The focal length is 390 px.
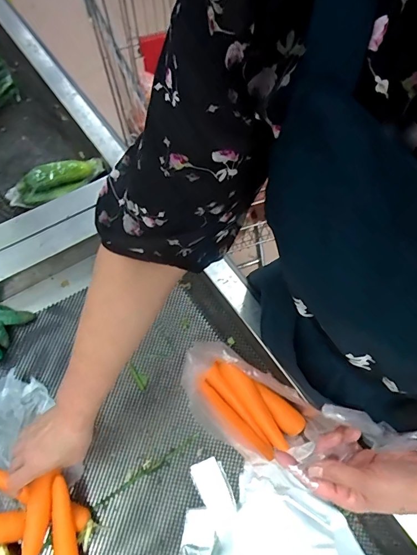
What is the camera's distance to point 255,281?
63.3cm

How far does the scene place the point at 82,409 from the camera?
43.9cm

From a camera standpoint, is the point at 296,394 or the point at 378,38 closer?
the point at 378,38

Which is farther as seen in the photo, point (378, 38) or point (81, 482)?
point (81, 482)

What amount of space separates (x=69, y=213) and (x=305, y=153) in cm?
58.1

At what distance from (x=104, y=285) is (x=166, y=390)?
0.306 metres

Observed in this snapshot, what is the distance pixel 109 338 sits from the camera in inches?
16.09

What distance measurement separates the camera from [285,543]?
1.666 feet

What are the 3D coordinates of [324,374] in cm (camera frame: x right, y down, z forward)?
(12.8, 10.9, 43.4)

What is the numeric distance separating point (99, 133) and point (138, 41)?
441 mm

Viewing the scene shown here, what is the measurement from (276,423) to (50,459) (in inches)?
13.11

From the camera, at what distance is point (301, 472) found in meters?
0.401

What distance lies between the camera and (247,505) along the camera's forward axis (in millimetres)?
547

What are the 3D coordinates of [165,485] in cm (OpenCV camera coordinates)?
(-6.7, 32.0, 56.7)

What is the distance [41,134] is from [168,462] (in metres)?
0.782

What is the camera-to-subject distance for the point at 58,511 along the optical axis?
0.485 metres

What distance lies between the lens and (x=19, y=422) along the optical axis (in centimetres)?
57.2

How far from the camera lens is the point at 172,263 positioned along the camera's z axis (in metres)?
0.393

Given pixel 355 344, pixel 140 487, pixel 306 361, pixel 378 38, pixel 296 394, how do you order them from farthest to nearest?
pixel 140 487, pixel 296 394, pixel 306 361, pixel 355 344, pixel 378 38

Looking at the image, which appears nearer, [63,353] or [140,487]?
[140,487]

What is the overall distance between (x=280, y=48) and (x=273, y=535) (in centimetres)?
56.5

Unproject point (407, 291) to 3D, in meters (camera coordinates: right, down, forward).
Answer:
(0.111, 0.009, 0.228)

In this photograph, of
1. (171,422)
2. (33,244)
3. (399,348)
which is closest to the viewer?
(399,348)
